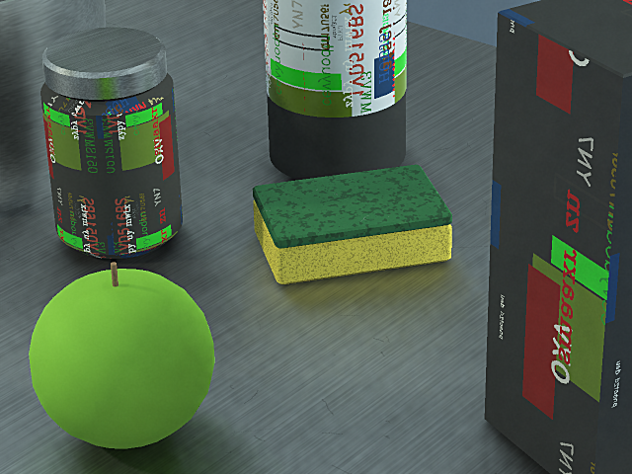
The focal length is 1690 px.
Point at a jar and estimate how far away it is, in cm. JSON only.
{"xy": [112, 142], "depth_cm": 80.7}
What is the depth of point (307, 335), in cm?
78.0
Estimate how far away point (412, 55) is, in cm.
105.8
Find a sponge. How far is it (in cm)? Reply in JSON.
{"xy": [352, 223], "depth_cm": 81.6}
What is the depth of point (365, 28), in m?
0.868
